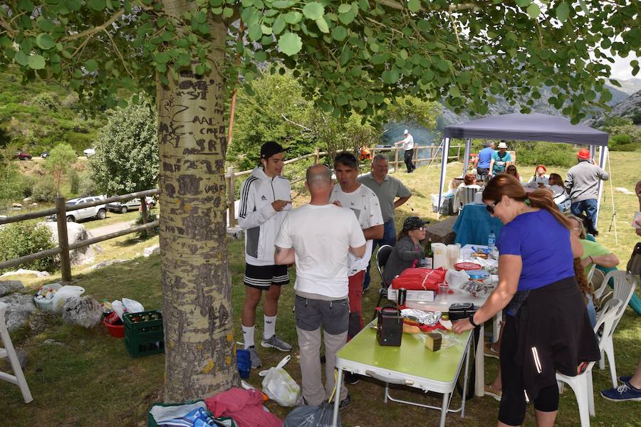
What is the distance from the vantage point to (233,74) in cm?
282

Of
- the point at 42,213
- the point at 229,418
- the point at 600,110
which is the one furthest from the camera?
the point at 42,213

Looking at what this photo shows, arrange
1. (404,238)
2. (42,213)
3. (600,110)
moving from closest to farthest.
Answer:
(600,110) < (404,238) < (42,213)

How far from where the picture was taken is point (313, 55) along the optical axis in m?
3.79

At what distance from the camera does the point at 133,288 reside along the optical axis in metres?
6.79

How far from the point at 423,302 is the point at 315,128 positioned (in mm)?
13132

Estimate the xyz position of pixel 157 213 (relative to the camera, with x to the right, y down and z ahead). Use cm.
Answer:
(-1129, 2, 3316)

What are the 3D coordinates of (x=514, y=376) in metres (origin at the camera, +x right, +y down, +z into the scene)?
(1.14, 0.96, 2.81)

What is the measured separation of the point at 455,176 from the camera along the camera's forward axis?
1742 centimetres

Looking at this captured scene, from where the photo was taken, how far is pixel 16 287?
6.88 metres

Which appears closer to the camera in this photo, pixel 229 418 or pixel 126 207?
pixel 229 418

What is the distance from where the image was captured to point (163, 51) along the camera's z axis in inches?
101

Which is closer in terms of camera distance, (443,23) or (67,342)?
(443,23)

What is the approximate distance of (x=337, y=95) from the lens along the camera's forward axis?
3680mm

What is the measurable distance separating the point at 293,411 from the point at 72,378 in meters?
2.20

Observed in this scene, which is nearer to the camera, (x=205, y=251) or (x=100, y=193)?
(x=205, y=251)

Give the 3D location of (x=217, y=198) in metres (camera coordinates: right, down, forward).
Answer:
(-0.66, -0.10, 3.07)

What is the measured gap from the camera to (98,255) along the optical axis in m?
15.6

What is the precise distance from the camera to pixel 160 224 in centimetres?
311

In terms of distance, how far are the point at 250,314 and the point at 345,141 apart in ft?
40.3

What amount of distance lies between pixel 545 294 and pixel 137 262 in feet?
24.4

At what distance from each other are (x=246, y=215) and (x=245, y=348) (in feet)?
3.99

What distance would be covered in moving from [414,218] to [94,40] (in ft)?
10.7
